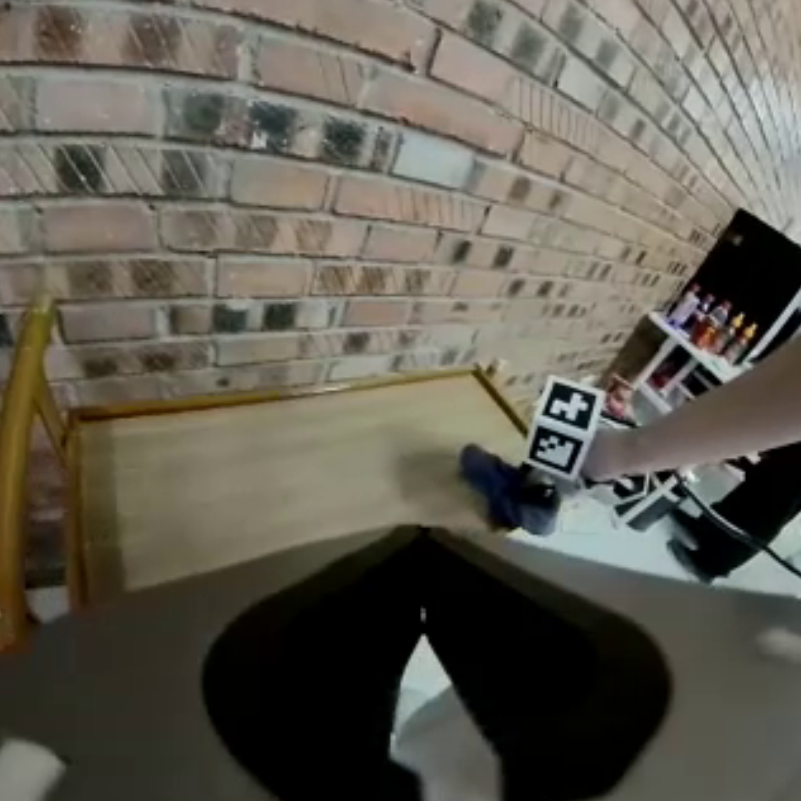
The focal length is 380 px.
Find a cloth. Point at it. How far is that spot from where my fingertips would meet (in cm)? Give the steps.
Where the fingertips would meet: pixel (435, 523), depth: about 11.0 cm
Cloth: pixel (500, 482), depth: about 50.4 cm
Ahead = object depth - fingertip depth = 50.4 - 11.0 = 39.4 cm
Right of the fingertips: about 11.9 cm
Down from the fingertips: about 13.4 cm
Distance = sqrt(ahead^2 + right^2 + down^2) = sqrt(39.4^2 + 11.9^2 + 13.4^2) = 43.3 cm
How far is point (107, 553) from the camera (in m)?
0.284
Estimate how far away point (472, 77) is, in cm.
39.5
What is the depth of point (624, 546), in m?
1.348
